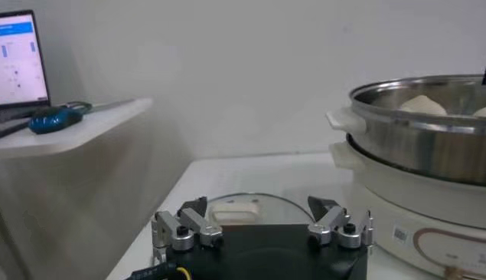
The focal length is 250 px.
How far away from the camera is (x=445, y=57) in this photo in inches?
24.57

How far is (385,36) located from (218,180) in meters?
0.552

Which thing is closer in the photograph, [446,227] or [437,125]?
[437,125]

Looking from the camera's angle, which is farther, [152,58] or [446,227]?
[152,58]

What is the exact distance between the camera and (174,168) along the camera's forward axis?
2.711 feet

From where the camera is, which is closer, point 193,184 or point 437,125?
point 437,125

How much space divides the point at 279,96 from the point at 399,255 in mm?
473

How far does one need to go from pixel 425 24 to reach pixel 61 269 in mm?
1528

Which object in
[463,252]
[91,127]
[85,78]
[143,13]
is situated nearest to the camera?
[463,252]

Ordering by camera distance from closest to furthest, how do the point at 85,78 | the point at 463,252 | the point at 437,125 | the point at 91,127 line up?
the point at 437,125 → the point at 463,252 → the point at 91,127 → the point at 85,78

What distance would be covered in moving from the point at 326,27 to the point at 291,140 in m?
0.313

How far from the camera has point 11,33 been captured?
66.2cm

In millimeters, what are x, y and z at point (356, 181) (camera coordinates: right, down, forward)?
(182, 66, 403)

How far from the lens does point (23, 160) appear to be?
0.888 m

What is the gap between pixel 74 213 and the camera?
0.942m

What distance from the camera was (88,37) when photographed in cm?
71.5

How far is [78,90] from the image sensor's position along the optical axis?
30.38 inches

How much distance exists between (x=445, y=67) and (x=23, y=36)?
108.8cm

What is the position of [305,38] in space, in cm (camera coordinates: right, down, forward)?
(16.1, -25.8, 65.0)

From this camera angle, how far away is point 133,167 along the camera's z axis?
0.843 meters

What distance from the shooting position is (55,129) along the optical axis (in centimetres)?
42.4

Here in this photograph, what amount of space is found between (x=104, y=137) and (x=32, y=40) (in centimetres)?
31.5

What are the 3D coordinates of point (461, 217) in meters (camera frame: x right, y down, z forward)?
(0.243, 0.086, 0.278)
